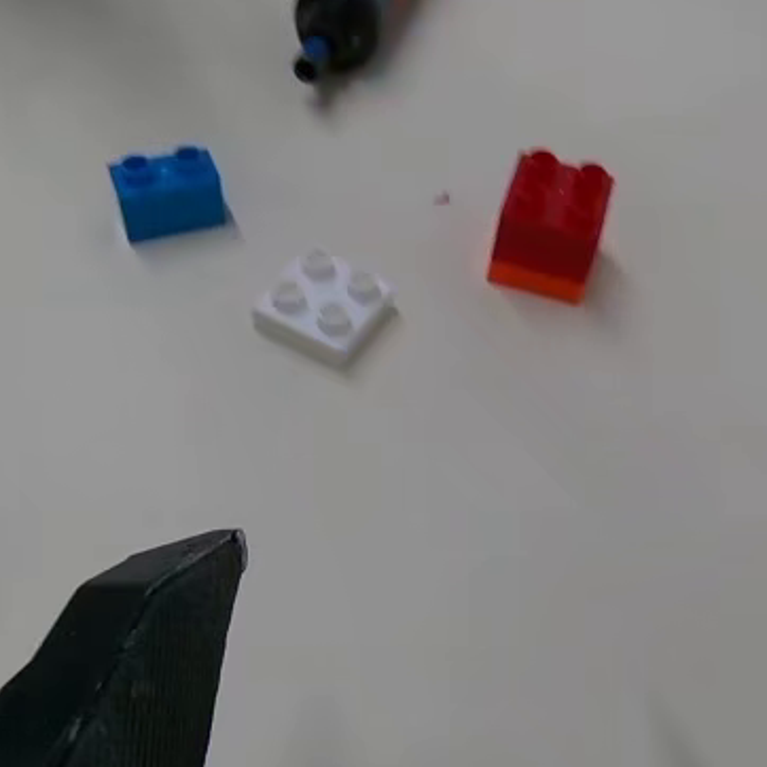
Operator: The small blue toy brick width in centimetres?
Robot: 3.1 centimeters
Operator: Say the depth of the small blue toy brick. [centimetres]
Robot: 25.8 centimeters
